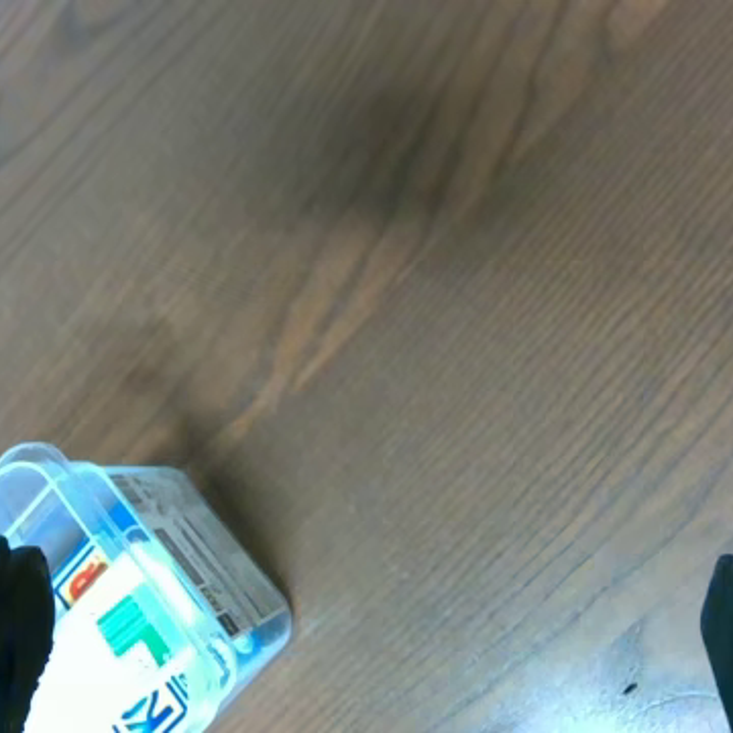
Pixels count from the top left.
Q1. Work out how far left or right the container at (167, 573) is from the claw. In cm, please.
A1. About 8.9 cm left.

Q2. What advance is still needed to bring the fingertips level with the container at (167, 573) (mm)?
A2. Roughly 144 mm.

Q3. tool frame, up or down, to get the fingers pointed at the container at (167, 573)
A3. Go down.

